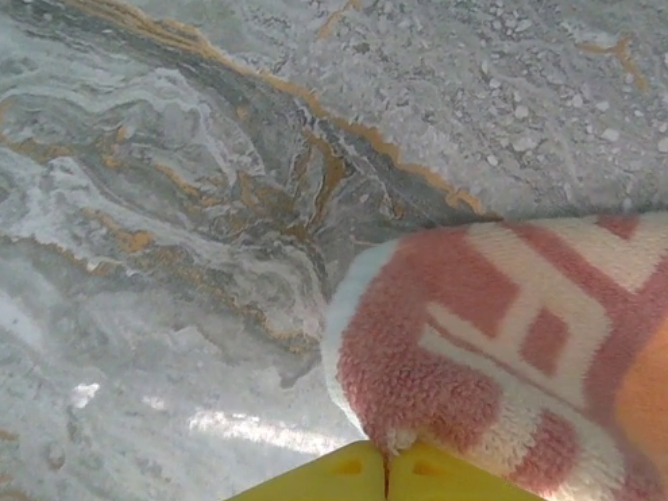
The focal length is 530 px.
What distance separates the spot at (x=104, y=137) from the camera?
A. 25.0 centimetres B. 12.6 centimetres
B
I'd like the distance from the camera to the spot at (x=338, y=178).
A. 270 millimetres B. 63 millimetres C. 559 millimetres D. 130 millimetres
D
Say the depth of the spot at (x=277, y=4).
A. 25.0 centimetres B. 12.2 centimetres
B
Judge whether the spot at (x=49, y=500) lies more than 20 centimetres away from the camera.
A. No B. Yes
A
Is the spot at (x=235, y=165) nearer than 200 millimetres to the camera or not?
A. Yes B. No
A
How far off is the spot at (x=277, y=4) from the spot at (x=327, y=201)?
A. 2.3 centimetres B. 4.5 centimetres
B
